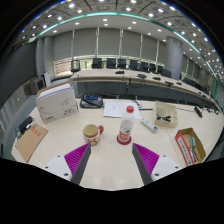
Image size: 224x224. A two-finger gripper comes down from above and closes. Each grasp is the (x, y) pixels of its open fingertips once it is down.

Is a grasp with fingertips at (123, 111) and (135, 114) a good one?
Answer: Yes

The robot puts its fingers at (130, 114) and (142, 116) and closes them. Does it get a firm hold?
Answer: No

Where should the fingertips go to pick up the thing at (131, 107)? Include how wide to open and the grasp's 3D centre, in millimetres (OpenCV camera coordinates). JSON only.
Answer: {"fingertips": [[123, 112], [134, 114]], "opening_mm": 50, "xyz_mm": [73, 9, 376]}

